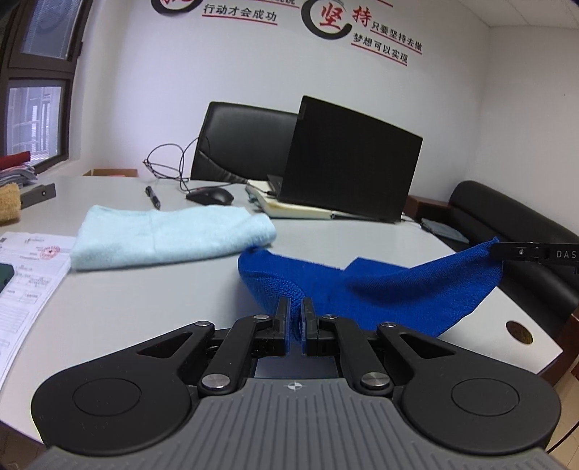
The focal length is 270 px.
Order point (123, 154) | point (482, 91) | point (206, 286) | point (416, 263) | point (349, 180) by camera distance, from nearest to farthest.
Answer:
1. point (206, 286)
2. point (416, 263)
3. point (349, 180)
4. point (123, 154)
5. point (482, 91)

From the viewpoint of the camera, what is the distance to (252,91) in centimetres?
159.4

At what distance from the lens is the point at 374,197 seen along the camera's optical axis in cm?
61.1

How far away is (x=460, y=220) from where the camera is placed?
2066 mm

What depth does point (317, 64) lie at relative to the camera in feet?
5.278

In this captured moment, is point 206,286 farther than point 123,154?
No

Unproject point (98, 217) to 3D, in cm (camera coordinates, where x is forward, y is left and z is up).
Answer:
(33.1, 30.2, 3.2)

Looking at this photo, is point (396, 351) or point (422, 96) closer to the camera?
point (396, 351)

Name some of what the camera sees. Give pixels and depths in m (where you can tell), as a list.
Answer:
- folded light blue towel [170,237]: 0.352 m
- pen [153,197]: 0.515 m
- open laptop [347,163]: 0.561 m
- mouse [210,196]: 0.544 m
- dark blue towel [380,289]
- grey desk [145,300]: 0.257 m

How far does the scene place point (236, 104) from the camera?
992 millimetres

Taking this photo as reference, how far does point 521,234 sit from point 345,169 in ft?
6.023

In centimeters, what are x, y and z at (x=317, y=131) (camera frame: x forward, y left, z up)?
(51.7, -4.2, 21.6)

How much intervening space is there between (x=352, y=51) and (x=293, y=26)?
0.466 meters

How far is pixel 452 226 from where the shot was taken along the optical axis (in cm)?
215.1

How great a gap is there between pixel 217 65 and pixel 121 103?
0.700m

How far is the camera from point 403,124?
1.946 m

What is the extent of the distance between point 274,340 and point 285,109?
6.058 ft

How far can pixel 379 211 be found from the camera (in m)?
0.631
